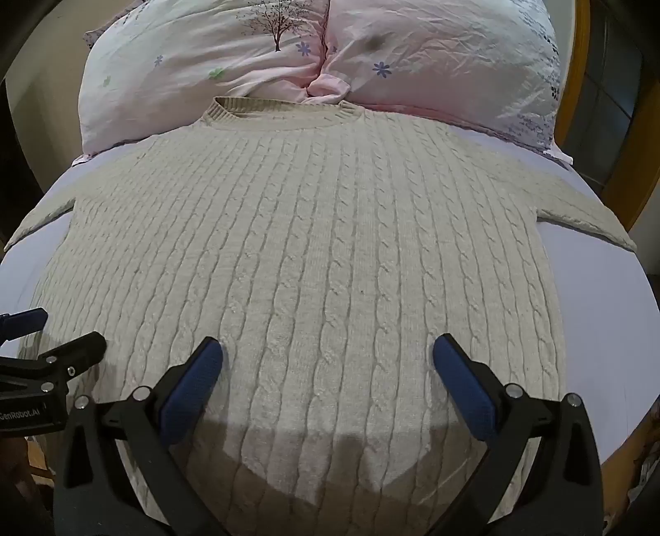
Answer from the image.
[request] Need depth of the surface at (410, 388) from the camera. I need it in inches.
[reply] About 3.9 in
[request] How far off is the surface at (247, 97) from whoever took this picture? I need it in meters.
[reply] About 0.283 m
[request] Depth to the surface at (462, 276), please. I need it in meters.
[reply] About 0.134 m
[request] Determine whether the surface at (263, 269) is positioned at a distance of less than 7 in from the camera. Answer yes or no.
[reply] Yes
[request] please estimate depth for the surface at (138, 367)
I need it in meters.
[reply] About 0.096 m
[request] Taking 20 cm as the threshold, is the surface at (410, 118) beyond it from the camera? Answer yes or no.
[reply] Yes
